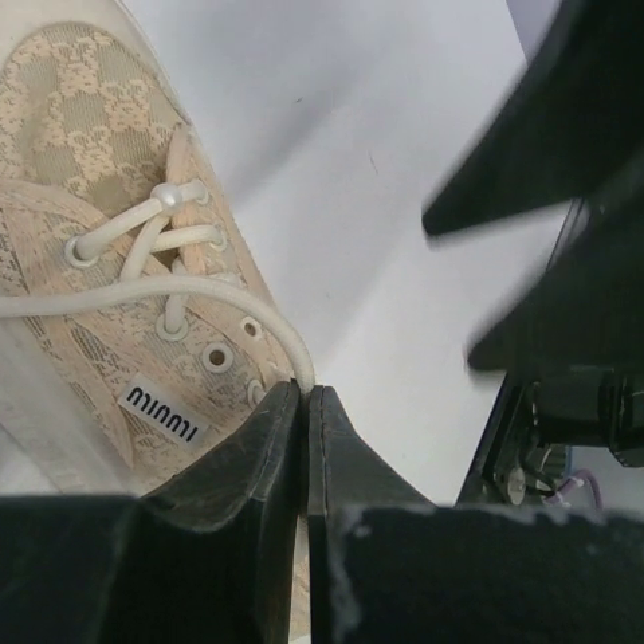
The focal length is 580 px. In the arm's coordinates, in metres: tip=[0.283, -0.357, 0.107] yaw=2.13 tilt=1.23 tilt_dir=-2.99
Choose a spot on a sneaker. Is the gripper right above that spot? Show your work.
Sneaker: pixel (42, 207)
Going straight down, the gripper lands at: (230, 396)
Gap right in the image ~ -0.050 m
Gap up in the image ~ 0.048 m
Image right, in the arm's axes = (cos(yaw), sin(yaw)) = (cos(2.13), sin(2.13)) = (-0.531, 0.848)
Image up, in the arm's axes = (-sin(yaw), cos(yaw)) = (-0.848, -0.531)
Move = gap right * image right + gap up * image up = -0.050 * (-0.531, 0.848) + 0.048 * (-0.848, -0.531) = (-0.014, -0.068) m
Target = tip + move = (0.283, -0.357) + (-0.014, -0.068) = (0.269, -0.425) m
Distance to move = sqrt((-0.014)**2 + (-0.068)**2) = 0.069 m
Lined up (within 0.02 m)? 0.069 >= 0.02, so no
